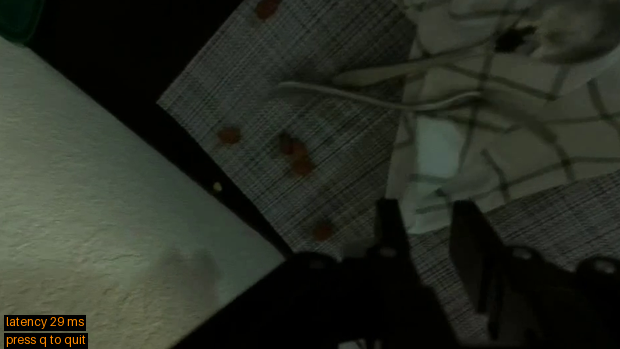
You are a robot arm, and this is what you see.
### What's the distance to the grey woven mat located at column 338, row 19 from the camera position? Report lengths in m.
0.303 metres

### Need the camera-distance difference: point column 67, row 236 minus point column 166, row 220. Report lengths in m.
-0.053 metres

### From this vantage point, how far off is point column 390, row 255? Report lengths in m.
0.124 metres

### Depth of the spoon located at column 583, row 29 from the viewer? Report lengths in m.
0.210 metres

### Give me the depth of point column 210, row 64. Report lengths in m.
0.350 metres

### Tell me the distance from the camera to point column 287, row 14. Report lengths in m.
0.314 metres

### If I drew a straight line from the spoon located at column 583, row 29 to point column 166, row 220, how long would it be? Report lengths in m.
0.291 metres

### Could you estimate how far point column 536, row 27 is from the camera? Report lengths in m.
0.220 metres

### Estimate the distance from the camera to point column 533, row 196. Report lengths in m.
0.311 metres

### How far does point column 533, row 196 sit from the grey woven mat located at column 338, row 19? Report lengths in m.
0.169 metres

